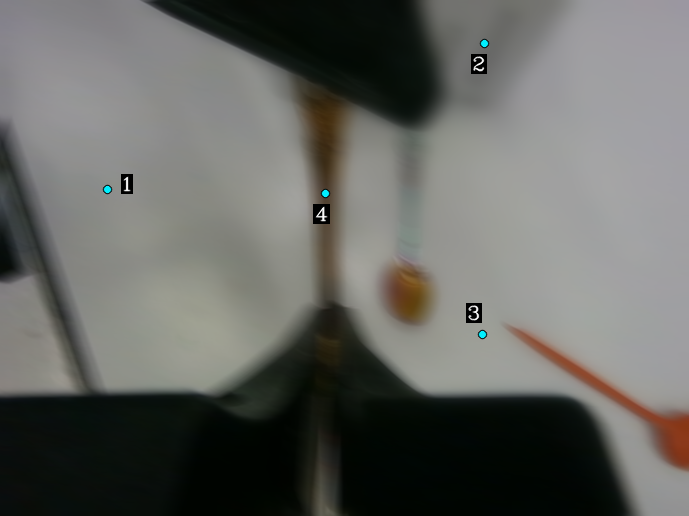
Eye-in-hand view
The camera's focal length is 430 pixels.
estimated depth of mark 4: 136 mm
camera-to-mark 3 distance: 336 mm
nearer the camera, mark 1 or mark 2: Mark 2
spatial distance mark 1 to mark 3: 328 mm
